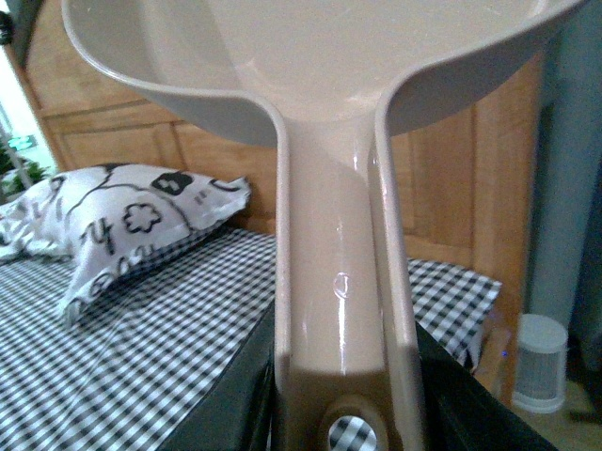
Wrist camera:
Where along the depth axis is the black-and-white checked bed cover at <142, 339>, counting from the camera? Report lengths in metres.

about 0.560m

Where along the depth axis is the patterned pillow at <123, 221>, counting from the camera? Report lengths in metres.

about 0.688m

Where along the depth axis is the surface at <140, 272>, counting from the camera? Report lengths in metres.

about 0.743m

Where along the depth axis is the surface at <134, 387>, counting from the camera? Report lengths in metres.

about 0.471m

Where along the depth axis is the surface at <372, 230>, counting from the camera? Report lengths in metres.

about 0.100m

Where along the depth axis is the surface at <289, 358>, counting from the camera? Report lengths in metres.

about 0.075m

